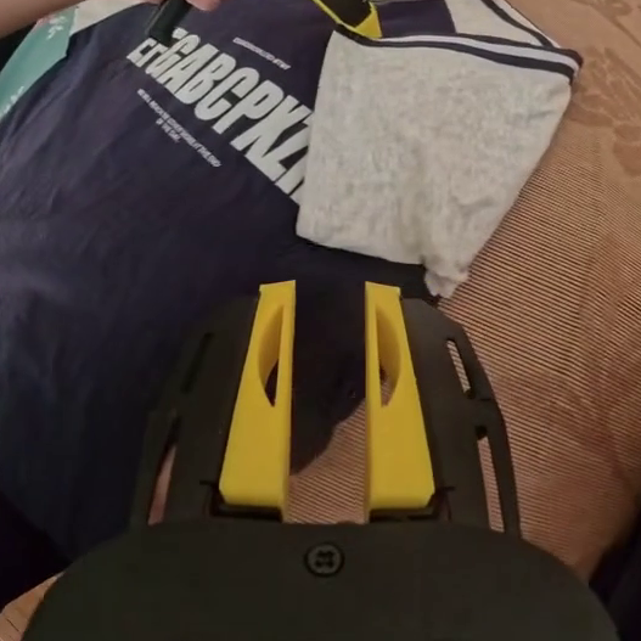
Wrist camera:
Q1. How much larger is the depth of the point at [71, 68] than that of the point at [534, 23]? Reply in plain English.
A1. 64 millimetres, approximately.

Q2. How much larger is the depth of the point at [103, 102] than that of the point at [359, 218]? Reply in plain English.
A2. 50 millimetres, approximately.

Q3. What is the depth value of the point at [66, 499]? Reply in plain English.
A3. I'd estimate 209 millimetres.

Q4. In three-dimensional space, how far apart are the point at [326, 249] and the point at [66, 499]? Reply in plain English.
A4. Around 279 millimetres.

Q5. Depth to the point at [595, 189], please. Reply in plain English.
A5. 194 millimetres from the camera.

